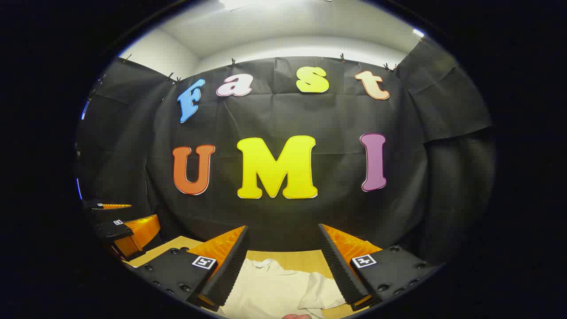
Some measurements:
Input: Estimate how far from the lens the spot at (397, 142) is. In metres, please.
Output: 0.581 m
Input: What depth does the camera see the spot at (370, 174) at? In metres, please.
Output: 0.588 m
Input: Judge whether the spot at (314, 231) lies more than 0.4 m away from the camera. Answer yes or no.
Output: yes
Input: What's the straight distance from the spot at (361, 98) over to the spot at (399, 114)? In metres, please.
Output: 0.266 m
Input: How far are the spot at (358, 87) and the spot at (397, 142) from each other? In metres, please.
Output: 0.437 m
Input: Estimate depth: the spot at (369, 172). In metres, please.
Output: 0.589 m
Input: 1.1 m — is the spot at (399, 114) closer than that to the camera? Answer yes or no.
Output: yes
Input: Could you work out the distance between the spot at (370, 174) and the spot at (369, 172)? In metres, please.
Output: 0.015 m
